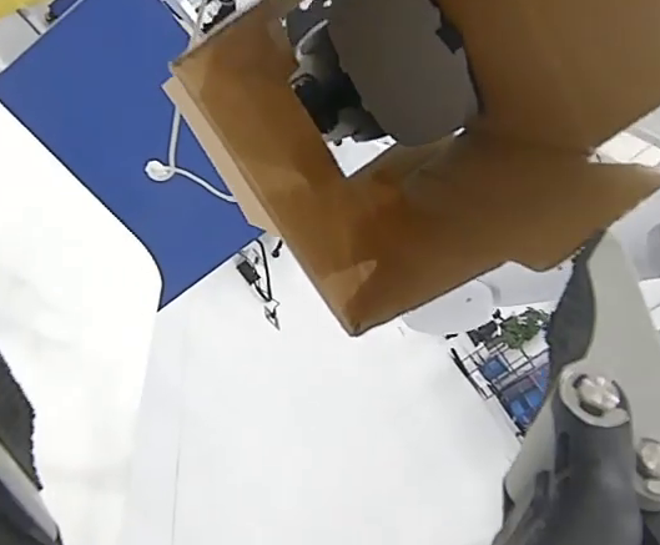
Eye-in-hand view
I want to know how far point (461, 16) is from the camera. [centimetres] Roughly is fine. 17 centimetres
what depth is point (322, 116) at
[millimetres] 225 millimetres
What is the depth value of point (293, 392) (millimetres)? 3033 millimetres
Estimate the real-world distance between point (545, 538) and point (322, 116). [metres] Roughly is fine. 0.18 metres
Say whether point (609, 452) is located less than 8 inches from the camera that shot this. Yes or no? Yes
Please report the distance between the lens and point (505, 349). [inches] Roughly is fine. 282 inches
